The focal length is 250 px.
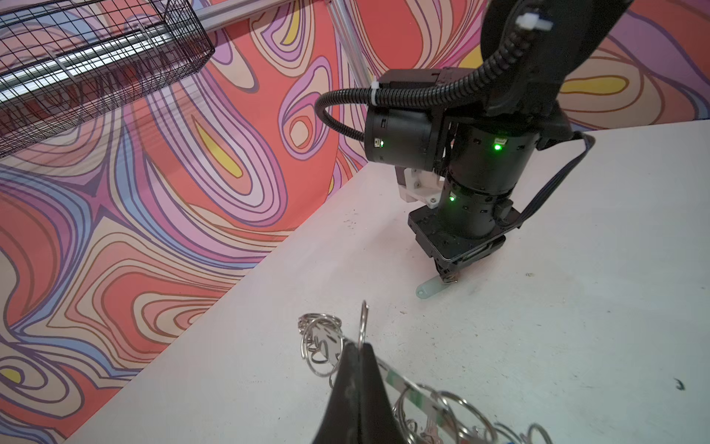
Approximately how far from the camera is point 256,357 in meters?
0.379

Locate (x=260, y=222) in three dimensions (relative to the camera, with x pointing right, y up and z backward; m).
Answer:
(-0.250, -0.010, -0.652)

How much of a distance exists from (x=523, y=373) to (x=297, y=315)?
12.24 inches

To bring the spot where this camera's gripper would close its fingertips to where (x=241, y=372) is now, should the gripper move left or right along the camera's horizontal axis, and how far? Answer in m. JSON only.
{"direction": "left", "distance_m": 0.172}

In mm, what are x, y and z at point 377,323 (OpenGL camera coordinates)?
(28, -130, -328)

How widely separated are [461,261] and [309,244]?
38.6 centimetres

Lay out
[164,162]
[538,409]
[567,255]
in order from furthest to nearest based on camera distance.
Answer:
[164,162]
[567,255]
[538,409]

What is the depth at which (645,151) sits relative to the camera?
341mm

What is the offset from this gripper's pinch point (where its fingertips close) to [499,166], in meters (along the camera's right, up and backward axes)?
(0.109, 0.087, -0.094)

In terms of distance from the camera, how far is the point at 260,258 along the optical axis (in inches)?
26.05

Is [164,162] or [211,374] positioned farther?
[164,162]

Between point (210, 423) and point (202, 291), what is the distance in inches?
12.75

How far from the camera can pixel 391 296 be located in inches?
13.80

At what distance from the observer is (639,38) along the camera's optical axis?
1.240 ft

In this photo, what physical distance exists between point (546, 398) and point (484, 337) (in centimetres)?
6.3

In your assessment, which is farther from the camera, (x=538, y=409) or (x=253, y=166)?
(x=253, y=166)

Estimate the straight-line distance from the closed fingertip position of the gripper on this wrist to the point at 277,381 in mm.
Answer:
298

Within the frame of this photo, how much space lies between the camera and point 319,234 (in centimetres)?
58.3

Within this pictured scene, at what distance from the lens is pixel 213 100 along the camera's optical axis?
558 mm

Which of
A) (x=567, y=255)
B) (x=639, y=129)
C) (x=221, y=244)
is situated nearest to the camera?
(x=567, y=255)

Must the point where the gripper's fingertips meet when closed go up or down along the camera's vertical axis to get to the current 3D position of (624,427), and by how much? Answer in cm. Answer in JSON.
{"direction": "down", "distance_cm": 8.6}

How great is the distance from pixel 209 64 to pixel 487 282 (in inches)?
26.17

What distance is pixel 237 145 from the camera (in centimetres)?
59.9

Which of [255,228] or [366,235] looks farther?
[255,228]

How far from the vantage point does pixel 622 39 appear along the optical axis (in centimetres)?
39.0

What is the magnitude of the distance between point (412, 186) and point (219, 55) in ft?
1.780

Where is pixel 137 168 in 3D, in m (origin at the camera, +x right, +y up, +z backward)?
(-0.437, 0.093, -0.494)
